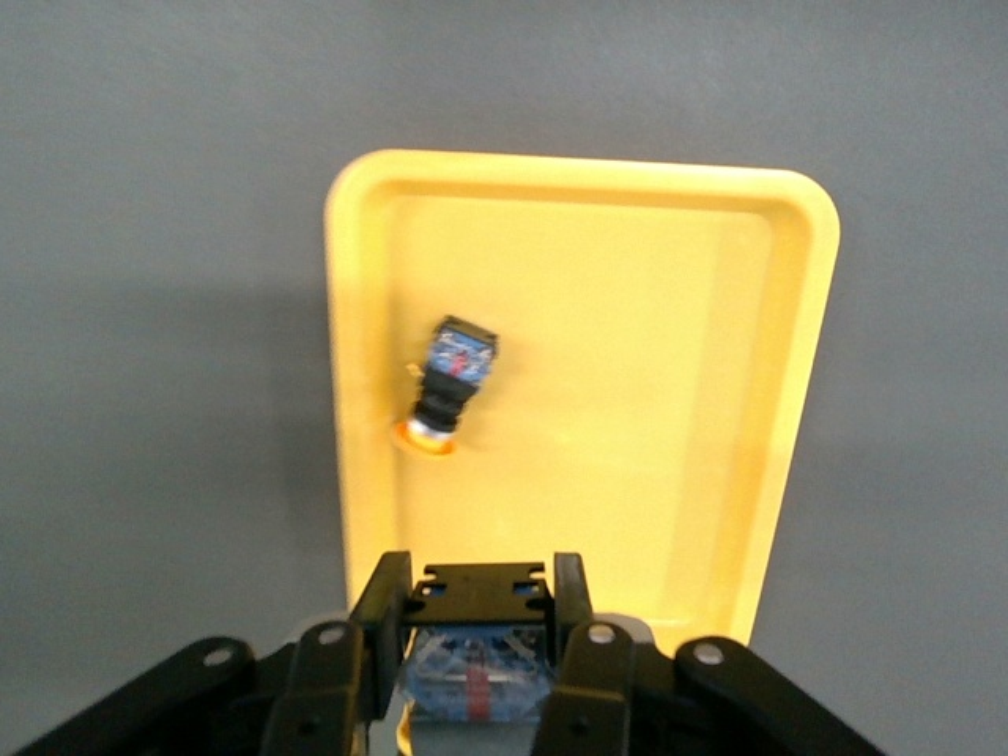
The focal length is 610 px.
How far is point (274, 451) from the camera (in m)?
0.40
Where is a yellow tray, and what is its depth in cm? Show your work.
Pixel: (652, 295)
Endpoints: (337, 388), (799, 414)
Span in the image = √((799 − 337)² + (414 − 388)²) = 463 px
True span ≈ 26.6 cm
Distance = focal length × true span / span in the image = 610 × 26.6 / 463 = 35.0 cm
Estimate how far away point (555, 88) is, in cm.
31.9
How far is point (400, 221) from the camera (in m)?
0.34
